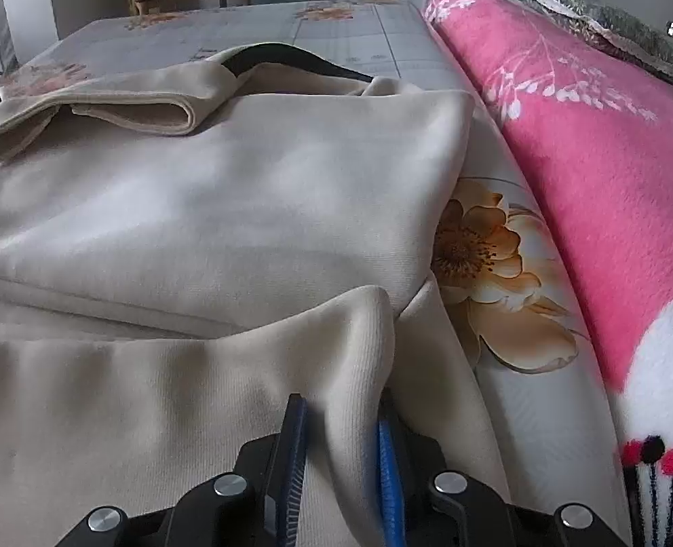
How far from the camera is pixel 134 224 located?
161 mm

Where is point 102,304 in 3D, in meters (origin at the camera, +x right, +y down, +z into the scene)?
(-0.090, 0.011, 0.143)

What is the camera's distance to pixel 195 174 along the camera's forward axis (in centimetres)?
18.9

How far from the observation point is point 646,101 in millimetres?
336

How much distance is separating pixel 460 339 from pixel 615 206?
0.445ft

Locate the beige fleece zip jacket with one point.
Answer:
(178, 210)

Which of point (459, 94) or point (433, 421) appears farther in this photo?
point (459, 94)

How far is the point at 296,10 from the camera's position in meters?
0.541

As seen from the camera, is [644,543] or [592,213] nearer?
[644,543]

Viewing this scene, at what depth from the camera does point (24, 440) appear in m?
0.110

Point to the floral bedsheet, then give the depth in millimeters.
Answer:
(503,269), 169 millimeters

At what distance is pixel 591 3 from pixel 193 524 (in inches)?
30.07

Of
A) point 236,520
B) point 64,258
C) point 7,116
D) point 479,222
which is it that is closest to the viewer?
point 236,520

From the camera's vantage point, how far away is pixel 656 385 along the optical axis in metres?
0.131

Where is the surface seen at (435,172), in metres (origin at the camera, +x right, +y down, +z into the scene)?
(0.046, -0.047, 0.186)

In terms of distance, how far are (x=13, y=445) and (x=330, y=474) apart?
116 millimetres

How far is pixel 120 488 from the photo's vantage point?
0.347 ft

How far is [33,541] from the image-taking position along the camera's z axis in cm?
8.8

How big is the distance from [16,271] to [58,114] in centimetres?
14.7
